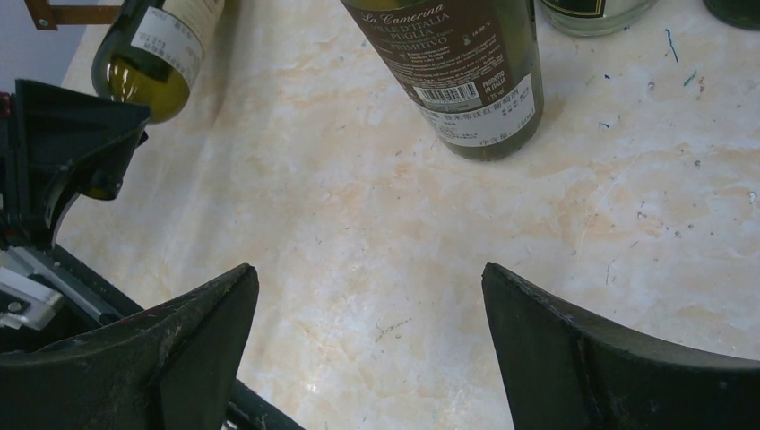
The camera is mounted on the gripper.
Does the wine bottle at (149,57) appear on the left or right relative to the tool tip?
left
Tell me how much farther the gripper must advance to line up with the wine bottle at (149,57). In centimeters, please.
about 22.3 centimeters
